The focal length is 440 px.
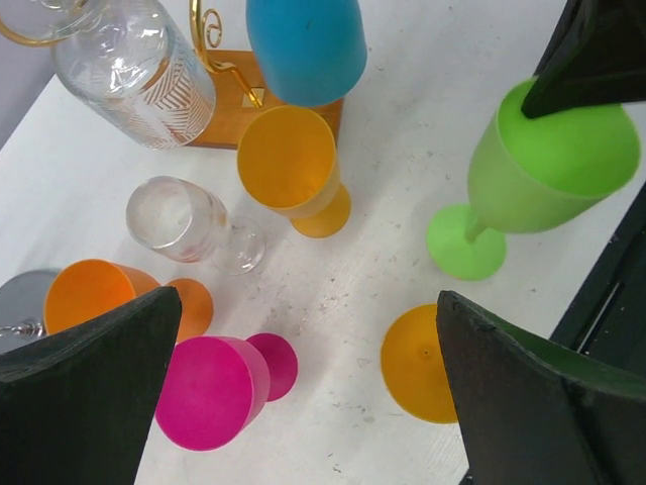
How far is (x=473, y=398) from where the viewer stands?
11.1 centimetres

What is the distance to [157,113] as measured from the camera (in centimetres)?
25.1

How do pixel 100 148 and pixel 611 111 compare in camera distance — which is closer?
pixel 611 111

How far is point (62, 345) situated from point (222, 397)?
0.824 feet

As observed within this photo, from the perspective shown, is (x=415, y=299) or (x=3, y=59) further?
(x=3, y=59)

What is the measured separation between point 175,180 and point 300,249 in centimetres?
19.2

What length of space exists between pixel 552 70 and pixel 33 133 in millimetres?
620

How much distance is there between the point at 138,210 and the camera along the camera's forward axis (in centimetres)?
33.9

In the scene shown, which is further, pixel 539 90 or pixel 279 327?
pixel 279 327

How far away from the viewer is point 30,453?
0.242ft

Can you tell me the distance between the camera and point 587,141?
269 millimetres

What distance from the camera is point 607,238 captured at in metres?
0.46

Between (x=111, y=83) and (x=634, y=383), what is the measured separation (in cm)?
24.5

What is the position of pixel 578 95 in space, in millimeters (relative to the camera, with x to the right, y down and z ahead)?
(149, -85, 253)

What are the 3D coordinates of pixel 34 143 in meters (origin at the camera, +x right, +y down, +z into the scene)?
(-0.385, -0.131, 0.579)

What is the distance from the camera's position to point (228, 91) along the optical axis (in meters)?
0.53

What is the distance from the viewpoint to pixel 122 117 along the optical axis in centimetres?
24.4
